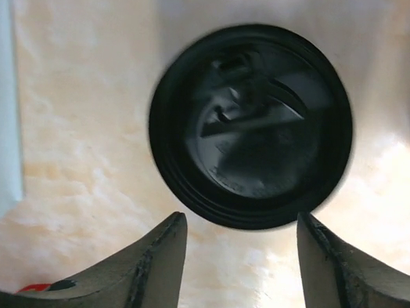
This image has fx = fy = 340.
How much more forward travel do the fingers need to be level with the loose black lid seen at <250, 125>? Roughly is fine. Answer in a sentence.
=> Moving straight along its axis, the tool tip reaches the level of the loose black lid seen at <250, 125> after 4 centimeters.
